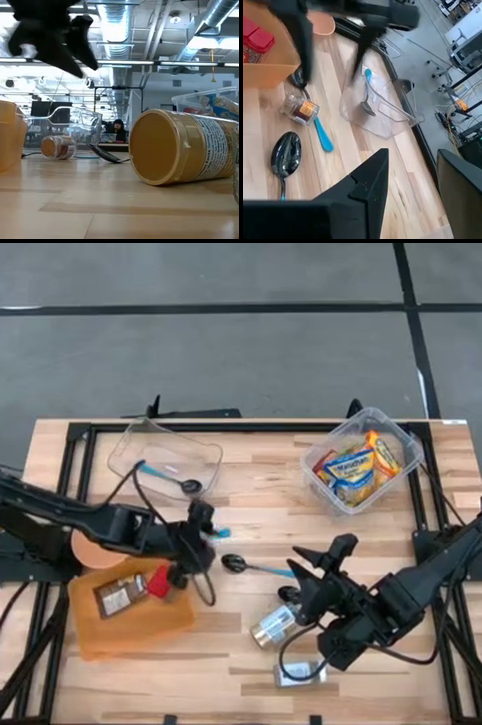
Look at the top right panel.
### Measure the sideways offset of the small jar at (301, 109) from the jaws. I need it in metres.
0.165 metres to the left.

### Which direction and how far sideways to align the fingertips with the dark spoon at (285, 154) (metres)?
0.164 metres to the left.

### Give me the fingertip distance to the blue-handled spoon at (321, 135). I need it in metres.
0.319 metres.

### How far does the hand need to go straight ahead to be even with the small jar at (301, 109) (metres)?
0.251 metres.

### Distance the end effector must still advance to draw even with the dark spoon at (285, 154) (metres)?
0.175 metres.

